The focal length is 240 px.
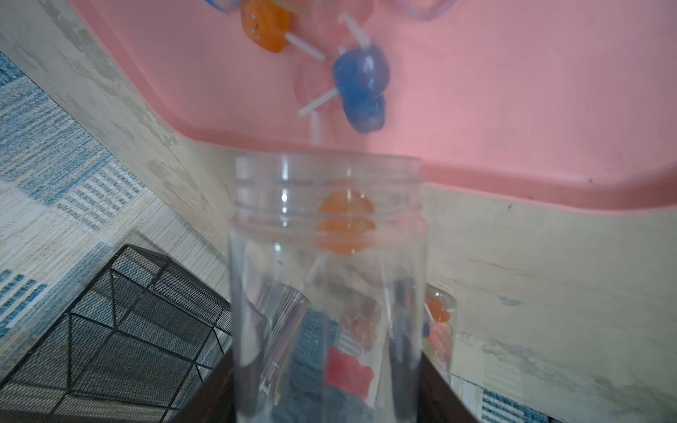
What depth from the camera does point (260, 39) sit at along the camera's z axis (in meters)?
0.109

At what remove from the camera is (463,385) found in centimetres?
48.4

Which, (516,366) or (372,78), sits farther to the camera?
(516,366)

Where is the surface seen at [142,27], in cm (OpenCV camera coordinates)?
(-11.3, -10.2, 14.5)

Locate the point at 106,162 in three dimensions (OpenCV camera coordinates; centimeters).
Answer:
(-37.3, -6.8, 40.1)

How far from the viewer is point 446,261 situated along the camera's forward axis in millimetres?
194

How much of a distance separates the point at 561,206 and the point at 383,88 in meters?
0.090

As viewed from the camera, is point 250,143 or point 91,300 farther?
point 91,300

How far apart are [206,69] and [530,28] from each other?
16.0 centimetres

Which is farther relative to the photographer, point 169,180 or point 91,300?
point 91,300

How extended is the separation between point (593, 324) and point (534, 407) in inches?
14.33

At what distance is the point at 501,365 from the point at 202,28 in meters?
0.461

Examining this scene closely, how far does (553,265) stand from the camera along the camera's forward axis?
0.487 feet

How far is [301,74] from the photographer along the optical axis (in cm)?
12.2

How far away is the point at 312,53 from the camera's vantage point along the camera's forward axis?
4.32 inches

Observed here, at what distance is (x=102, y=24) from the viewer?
0.152 metres

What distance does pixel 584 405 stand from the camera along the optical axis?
0.972 feet

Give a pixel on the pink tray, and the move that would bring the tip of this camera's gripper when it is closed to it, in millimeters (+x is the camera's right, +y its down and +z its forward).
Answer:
(513, 110), offset (74, -85, -2)
